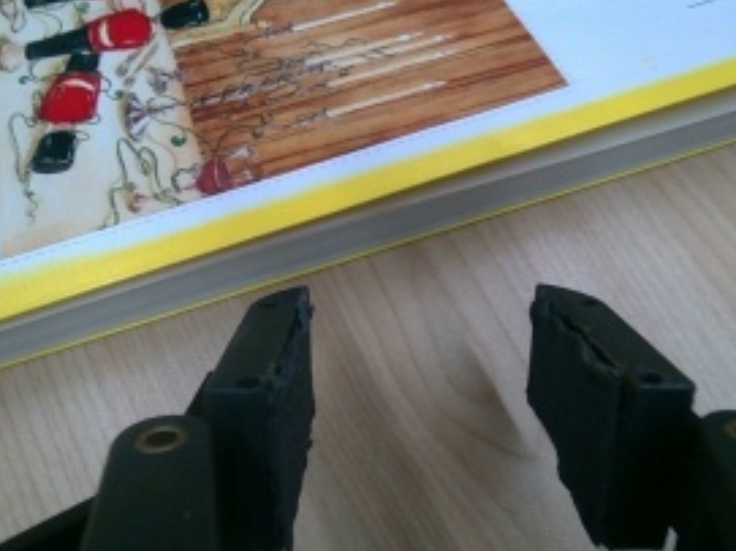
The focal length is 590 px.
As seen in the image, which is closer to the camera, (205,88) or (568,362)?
(568,362)

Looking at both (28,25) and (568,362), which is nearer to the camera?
(568,362)

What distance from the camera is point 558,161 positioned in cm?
12.2

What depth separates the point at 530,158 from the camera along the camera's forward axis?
0.398ft

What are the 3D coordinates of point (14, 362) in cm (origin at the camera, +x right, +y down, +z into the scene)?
(-7.0, 1.7, 11.6)

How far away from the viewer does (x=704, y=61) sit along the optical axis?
0.416ft

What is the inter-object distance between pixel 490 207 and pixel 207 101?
0.067 m

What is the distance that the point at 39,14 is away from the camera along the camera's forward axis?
144 millimetres

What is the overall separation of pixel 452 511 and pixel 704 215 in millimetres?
87

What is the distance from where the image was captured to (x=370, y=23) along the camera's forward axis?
0.139 metres

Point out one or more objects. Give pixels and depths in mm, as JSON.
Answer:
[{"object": "book cover", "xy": [207, 88], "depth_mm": 134}]

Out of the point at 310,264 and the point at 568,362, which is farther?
the point at 310,264

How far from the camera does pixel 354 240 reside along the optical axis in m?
0.124

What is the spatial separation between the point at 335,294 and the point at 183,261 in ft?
0.102

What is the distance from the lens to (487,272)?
12.5 cm

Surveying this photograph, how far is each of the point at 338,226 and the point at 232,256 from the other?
0.022 metres

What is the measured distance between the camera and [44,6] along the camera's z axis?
144 mm

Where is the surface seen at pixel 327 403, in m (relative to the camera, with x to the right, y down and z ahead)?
(-0.008, 0.025, 0.114)
